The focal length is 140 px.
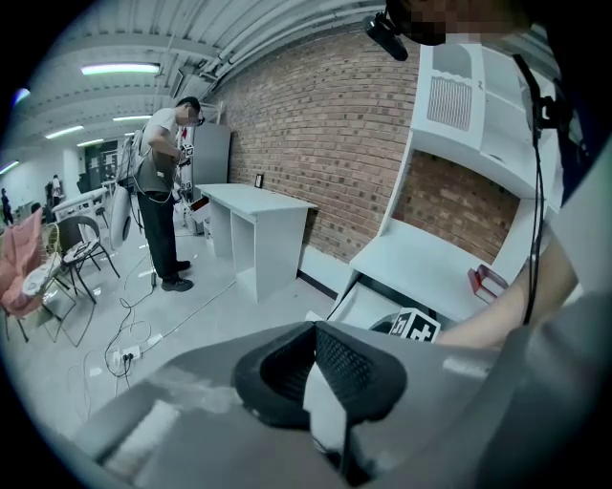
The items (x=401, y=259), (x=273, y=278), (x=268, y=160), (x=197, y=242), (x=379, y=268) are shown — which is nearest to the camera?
(x=379, y=268)

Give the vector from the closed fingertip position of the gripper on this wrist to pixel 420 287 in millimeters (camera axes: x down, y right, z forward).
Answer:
(60, 302, 229)

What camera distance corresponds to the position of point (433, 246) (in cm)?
67.5

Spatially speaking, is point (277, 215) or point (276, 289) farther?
point (276, 289)

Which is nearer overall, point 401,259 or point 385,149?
point 401,259

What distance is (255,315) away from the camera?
946mm

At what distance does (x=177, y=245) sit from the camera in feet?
4.64

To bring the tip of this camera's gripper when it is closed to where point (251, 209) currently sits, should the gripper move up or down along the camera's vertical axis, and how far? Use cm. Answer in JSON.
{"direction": "up", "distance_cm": 25.2}

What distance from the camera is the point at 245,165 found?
61.69 inches

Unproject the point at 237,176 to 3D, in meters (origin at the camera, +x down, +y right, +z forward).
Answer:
(-0.964, -0.962, 1.714)

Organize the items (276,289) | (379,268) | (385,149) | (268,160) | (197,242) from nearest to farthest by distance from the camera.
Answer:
(379,268) < (385,149) < (276,289) < (268,160) < (197,242)

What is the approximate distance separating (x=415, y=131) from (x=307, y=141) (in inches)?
33.34

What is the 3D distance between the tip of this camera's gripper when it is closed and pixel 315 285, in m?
1.28

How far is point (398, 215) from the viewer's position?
0.82 meters

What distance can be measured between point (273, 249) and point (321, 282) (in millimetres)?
594

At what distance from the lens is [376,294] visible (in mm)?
470

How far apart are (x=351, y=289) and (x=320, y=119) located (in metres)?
1.21

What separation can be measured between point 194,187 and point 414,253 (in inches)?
89.73

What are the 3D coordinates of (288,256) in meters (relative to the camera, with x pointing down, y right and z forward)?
(0.070, -0.165, 1.129)

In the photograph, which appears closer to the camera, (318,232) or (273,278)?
(273,278)

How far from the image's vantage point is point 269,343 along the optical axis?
7.3 cm

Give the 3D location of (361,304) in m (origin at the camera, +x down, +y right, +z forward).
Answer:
(0.206, 0.191, 0.489)

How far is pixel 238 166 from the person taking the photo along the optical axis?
5.436 ft

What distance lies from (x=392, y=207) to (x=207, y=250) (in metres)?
1.82

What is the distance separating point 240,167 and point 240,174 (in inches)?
3.48

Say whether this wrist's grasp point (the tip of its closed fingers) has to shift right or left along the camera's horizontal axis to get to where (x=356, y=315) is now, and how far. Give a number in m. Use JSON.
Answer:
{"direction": "right", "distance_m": 0.161}

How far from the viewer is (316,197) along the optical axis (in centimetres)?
113.4
